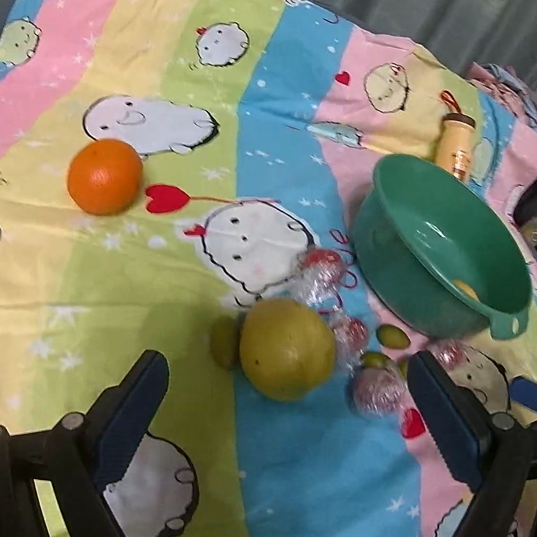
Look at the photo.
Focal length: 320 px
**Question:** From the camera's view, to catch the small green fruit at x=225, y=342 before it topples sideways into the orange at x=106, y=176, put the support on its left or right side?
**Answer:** Left

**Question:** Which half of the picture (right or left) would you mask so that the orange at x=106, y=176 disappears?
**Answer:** Left

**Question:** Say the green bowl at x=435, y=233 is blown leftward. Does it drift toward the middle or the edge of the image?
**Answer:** The middle

